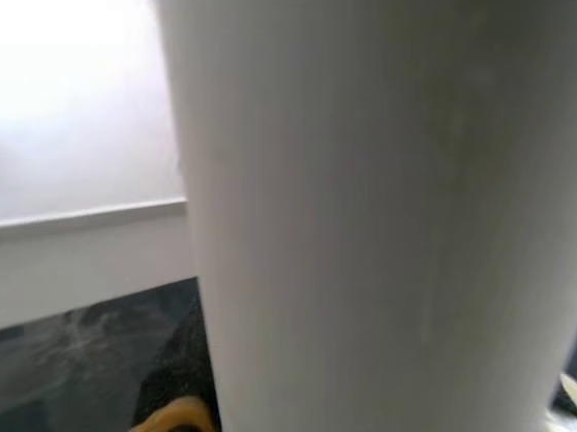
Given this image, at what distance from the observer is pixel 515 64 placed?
0.040 m

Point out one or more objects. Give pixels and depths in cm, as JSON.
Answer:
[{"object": "leg", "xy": [370, 225], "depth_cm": 4.7}]

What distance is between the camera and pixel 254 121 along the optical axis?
0.048 meters

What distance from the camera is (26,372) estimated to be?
0.306m

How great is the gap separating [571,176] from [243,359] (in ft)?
0.158

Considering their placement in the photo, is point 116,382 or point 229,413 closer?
point 229,413

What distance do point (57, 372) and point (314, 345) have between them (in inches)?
12.95

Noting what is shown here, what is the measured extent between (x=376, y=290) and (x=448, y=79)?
0.024 metres

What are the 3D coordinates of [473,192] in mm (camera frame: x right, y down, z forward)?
(19, -2, 43)

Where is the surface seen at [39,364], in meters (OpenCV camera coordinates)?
(-0.189, 0.113, 0.314)

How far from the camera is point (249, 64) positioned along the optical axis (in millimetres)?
47

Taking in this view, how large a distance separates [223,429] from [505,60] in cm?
6.3

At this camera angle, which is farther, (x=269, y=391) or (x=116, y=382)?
(x=116, y=382)

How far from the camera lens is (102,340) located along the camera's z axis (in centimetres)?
34.6

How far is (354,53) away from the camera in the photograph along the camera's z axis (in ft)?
0.139

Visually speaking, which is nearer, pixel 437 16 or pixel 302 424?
pixel 437 16

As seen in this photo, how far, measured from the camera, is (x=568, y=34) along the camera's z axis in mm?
40

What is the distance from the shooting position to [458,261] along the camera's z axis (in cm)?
4.6
